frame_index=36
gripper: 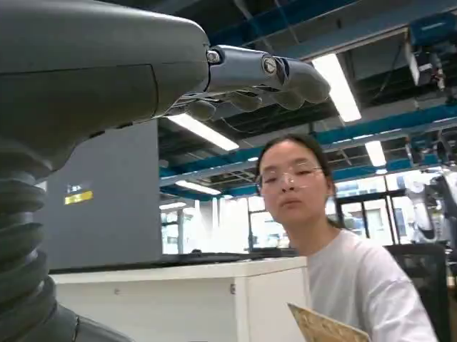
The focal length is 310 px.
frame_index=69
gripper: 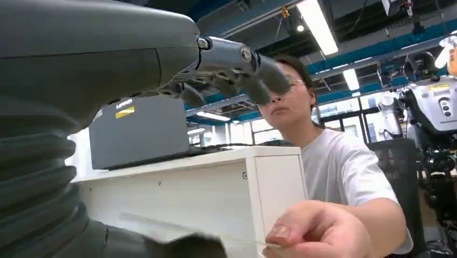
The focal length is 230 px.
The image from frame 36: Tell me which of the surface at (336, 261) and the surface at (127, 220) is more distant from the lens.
the surface at (336, 261)

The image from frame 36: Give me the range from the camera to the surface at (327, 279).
57.0 centimetres

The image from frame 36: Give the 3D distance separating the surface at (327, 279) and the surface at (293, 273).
17.3 centimetres

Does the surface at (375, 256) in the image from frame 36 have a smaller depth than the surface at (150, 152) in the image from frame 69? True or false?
false

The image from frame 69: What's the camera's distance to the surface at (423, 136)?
157.0 centimetres

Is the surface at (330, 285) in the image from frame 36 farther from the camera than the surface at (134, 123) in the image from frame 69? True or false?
true

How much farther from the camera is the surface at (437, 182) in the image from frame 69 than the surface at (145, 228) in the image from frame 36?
112.2 centimetres

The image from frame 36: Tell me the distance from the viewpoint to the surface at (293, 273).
43.8 centimetres

